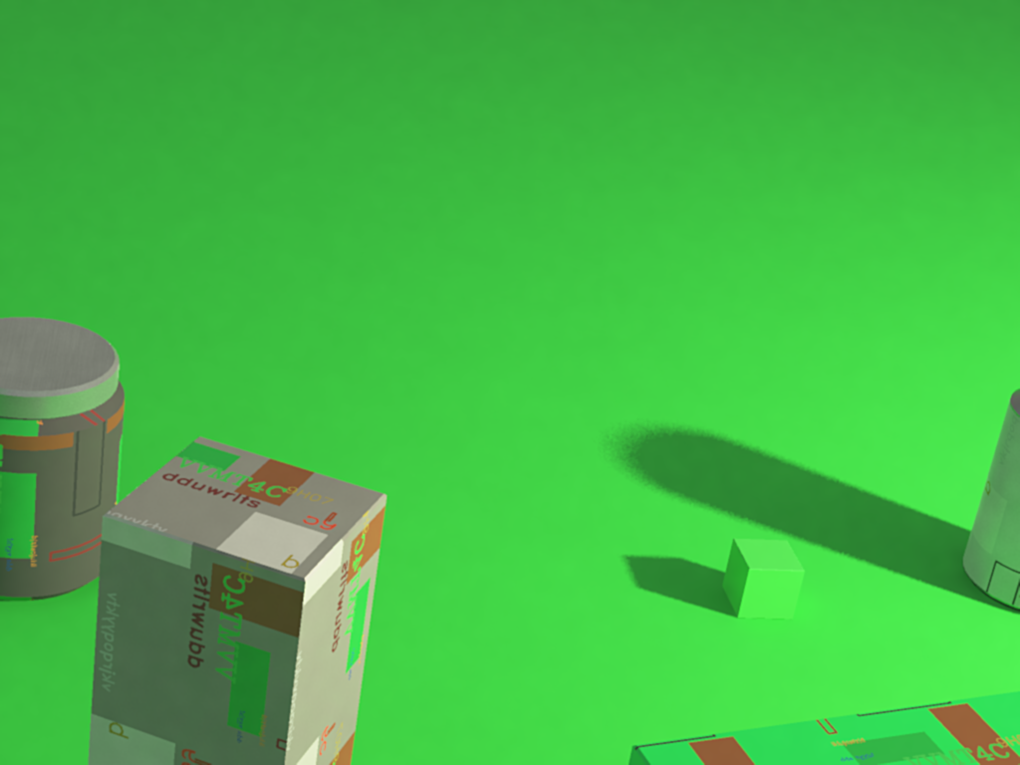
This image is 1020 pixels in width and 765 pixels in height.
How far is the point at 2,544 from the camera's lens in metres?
0.864

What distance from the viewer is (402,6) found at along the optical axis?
1942mm

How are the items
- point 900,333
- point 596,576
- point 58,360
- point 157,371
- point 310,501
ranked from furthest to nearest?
point 900,333
point 157,371
point 596,576
point 58,360
point 310,501

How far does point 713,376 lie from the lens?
1229 millimetres

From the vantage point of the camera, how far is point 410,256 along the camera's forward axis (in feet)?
4.387

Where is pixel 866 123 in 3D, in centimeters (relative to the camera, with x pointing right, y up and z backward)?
(34.3, 25.0, -180.6)

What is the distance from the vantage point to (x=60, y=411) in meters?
0.845

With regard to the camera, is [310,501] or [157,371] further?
[157,371]

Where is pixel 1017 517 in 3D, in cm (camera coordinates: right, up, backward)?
(26.9, -7.1, -99.2)

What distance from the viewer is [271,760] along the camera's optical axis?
0.600 meters

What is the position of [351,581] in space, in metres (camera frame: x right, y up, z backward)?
(-0.052, -0.065, -0.613)

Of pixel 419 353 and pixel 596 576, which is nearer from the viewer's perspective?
pixel 596 576

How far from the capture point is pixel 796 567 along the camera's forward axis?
960mm

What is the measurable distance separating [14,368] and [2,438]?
35 millimetres

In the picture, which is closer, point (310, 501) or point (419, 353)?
point (310, 501)

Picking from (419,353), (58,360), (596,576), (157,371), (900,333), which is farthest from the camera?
(900,333)

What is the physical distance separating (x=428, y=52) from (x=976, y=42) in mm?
721

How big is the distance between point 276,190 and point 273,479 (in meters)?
0.819

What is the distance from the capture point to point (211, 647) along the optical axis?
591mm

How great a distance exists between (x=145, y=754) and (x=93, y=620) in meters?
0.273

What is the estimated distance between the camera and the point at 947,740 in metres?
0.533

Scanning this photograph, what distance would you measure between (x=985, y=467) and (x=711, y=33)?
3.173 feet

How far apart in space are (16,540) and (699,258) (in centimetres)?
68.7
